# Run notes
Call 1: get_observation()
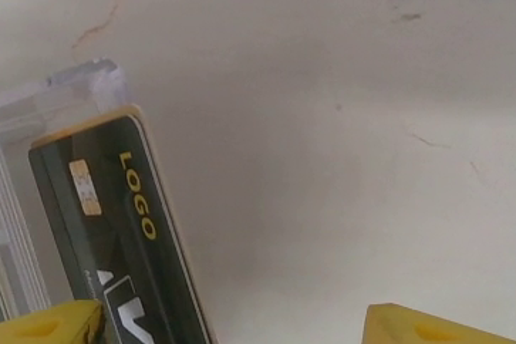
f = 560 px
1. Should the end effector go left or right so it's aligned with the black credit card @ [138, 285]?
The black credit card @ [138, 285]? left.
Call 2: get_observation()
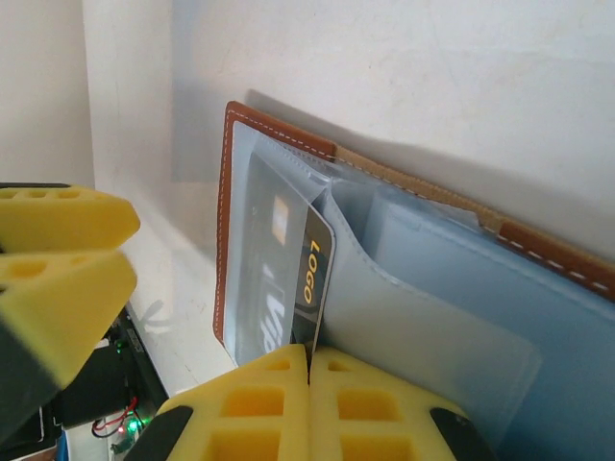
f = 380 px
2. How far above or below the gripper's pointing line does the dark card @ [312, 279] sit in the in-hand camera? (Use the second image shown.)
Around 2.2 cm up, I think.
